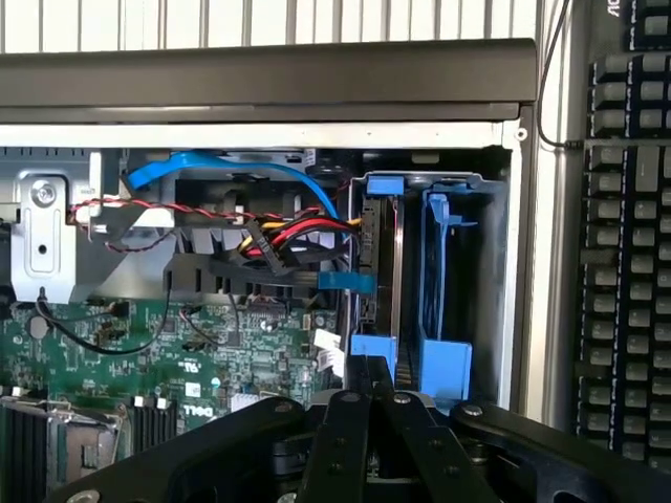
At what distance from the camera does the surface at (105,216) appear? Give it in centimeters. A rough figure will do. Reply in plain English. The surface at (105,216) is at a depth of 21 cm.
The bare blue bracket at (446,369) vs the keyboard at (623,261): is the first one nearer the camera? yes
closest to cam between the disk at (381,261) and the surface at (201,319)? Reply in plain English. Of the disk at (381,261) and the surface at (201,319), nearest the camera position is the disk at (381,261).
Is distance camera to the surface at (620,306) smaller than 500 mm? yes
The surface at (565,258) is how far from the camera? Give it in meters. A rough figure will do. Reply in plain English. The distance from the camera to the surface at (565,258) is 0.33 m.
